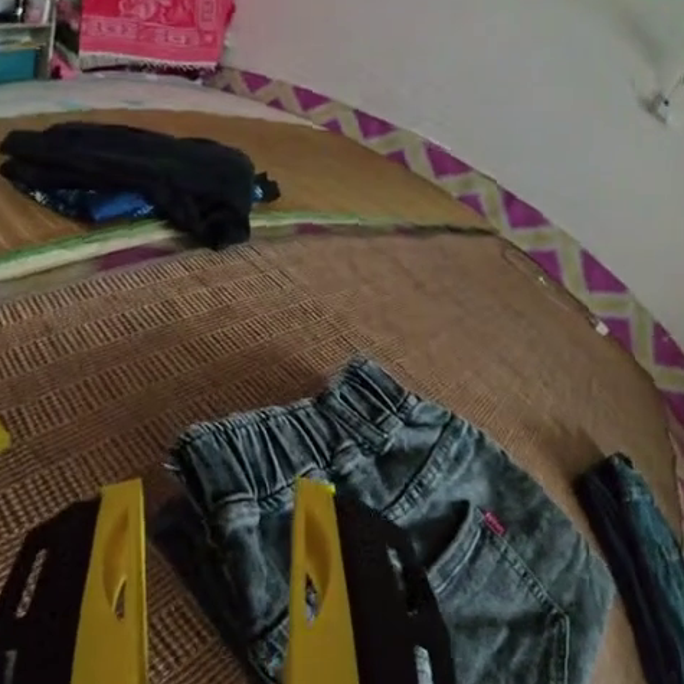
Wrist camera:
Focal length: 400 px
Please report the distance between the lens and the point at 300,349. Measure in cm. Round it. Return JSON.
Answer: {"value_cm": 60}
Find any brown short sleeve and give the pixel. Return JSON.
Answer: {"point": null}
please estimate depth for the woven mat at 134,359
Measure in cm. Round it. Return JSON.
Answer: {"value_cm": 46}
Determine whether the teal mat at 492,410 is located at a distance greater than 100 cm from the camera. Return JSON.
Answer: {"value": null}
